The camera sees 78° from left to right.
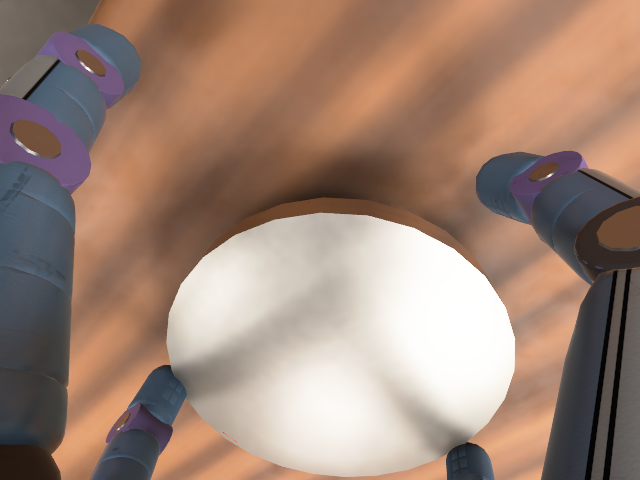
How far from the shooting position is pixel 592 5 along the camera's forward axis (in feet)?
0.450

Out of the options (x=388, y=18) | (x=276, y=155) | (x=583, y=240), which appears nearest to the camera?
(x=583, y=240)

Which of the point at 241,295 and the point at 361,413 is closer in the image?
the point at 241,295

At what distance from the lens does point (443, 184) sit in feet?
0.559

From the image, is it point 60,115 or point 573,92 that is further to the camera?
point 573,92

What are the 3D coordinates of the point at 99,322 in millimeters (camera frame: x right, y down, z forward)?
(-125, 47, 224)

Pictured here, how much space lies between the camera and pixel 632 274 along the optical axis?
67 millimetres

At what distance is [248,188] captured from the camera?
17.9 cm

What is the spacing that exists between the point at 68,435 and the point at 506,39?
0.345 m

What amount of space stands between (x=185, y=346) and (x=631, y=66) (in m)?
0.212

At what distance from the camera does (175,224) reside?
0.191 meters

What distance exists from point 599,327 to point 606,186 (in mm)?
44

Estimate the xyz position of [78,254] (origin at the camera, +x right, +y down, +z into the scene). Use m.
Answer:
(-0.124, 0.007, 0.203)

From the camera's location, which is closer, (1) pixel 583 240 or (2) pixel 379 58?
(1) pixel 583 240

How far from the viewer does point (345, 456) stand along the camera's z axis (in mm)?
203

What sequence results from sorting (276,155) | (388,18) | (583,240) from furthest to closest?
(276,155)
(388,18)
(583,240)

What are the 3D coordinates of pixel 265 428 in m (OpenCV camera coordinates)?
(-0.027, 0.095, 0.198)

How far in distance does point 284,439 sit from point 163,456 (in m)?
0.128

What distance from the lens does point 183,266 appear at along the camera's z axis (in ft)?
0.661

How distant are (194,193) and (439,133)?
0.111 m

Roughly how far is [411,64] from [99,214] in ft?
0.516

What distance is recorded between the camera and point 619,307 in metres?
0.064

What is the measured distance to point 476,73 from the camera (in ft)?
0.492
